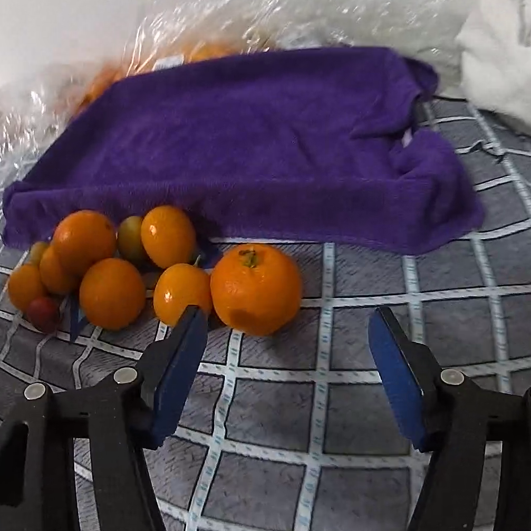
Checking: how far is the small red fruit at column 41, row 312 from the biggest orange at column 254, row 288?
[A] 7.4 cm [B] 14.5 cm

B

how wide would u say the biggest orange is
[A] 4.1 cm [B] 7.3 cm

A

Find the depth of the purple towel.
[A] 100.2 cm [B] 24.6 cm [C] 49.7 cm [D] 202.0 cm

B

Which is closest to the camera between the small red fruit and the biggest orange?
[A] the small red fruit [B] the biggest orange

B

